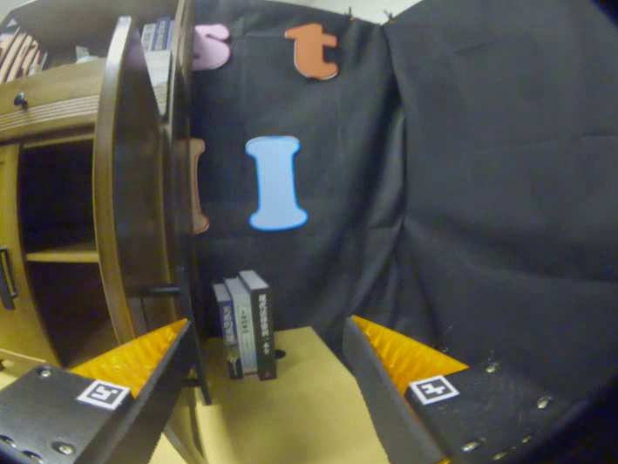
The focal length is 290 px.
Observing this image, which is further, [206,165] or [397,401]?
[206,165]

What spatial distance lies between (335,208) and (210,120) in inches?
20.33

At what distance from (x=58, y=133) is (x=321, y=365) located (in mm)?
797

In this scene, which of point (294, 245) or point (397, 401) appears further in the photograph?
point (294, 245)

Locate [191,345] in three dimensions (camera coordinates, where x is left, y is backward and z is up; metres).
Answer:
(0.062, -0.133, -0.073)

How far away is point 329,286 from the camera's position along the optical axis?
0.948m

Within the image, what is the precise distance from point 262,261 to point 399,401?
0.808 m

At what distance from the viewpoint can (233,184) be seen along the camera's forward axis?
32.09 inches

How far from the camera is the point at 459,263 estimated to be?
2.709ft

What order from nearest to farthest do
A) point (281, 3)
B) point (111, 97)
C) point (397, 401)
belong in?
point (397, 401) → point (111, 97) → point (281, 3)

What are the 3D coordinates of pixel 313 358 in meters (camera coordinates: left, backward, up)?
(-0.023, -0.677, -0.380)

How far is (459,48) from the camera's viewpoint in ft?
2.327

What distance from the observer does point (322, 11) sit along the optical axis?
2.721 ft

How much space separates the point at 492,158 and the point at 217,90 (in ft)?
3.050

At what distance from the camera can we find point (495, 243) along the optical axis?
2.431 feet

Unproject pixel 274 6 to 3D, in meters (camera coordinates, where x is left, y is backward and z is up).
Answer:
(0.093, -0.771, 1.023)

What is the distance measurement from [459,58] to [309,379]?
1228mm

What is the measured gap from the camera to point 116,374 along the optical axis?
0.074 meters

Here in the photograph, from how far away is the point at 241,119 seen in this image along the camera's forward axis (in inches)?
31.72

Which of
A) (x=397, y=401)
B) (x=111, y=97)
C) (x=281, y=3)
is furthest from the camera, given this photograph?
(x=281, y=3)

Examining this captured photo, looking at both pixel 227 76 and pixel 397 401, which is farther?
pixel 227 76

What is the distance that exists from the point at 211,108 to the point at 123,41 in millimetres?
767

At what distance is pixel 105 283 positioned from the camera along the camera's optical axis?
117 millimetres
